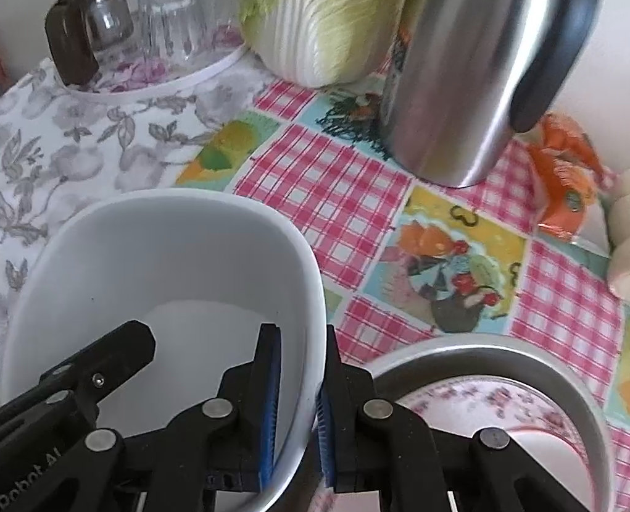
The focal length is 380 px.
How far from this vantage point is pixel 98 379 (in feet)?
0.36

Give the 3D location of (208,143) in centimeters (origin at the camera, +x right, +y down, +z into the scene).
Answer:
(-9.4, -9.9, 31.6)

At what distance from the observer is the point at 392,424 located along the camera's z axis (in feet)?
0.24

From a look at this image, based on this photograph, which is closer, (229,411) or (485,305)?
(229,411)

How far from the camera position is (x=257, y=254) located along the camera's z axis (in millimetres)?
133

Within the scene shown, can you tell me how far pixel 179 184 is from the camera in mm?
298

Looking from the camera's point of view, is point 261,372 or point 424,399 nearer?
point 261,372

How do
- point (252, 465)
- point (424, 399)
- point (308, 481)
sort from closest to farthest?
point (252, 465), point (308, 481), point (424, 399)

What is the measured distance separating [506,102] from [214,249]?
0.23 m

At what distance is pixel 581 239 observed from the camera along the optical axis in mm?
285

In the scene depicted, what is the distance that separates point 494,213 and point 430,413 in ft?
0.65

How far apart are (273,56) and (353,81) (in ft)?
0.34

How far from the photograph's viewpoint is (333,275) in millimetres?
273

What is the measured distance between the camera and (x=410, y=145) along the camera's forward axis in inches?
12.04

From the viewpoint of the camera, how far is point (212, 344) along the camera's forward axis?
15.9 cm

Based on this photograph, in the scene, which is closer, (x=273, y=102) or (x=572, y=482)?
(x=572, y=482)

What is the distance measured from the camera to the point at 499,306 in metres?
0.27

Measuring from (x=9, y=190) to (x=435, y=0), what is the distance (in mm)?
407

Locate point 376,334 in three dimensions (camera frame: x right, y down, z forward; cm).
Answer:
(4.3, 5.4, 25.7)

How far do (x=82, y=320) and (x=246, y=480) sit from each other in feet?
0.35

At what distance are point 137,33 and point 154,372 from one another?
16.05 inches

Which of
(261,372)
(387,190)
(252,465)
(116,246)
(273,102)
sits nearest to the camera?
(252,465)

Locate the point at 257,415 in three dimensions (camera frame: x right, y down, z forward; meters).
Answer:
(-0.012, 0.036, 0.080)
